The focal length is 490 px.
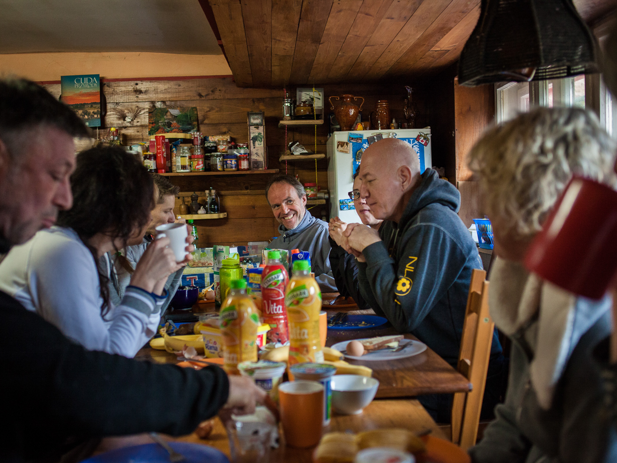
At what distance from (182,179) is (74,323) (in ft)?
12.8

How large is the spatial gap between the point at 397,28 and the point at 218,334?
2804mm

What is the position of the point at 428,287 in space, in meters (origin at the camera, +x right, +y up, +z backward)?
(0.42, -0.20, -1.73)

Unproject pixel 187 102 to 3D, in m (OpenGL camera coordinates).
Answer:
(-1.21, 1.29, -4.87)

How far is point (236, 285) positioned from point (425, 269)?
847 millimetres

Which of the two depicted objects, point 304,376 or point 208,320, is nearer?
point 304,376

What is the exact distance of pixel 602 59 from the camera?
2.08 feet

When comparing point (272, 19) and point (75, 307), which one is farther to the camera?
point (272, 19)

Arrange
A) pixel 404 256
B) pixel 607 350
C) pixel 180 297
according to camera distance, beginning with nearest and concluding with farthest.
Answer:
1. pixel 607 350
2. pixel 404 256
3. pixel 180 297

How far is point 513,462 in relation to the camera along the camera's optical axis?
0.92 metres

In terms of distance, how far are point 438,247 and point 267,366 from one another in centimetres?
98

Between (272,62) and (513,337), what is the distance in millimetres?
3633

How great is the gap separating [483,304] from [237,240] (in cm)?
376

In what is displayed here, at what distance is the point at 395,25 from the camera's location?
335cm

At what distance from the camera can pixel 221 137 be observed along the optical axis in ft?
15.6

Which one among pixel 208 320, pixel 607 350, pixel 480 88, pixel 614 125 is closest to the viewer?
pixel 607 350

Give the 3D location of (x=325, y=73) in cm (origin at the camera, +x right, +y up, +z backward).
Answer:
(16, 145, -453)

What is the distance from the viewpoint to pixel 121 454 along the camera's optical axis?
0.84m

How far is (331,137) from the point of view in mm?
4585

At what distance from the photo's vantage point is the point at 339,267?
241 cm

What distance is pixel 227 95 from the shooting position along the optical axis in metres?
4.87

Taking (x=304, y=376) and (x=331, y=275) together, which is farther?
(x=331, y=275)

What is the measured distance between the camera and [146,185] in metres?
1.53
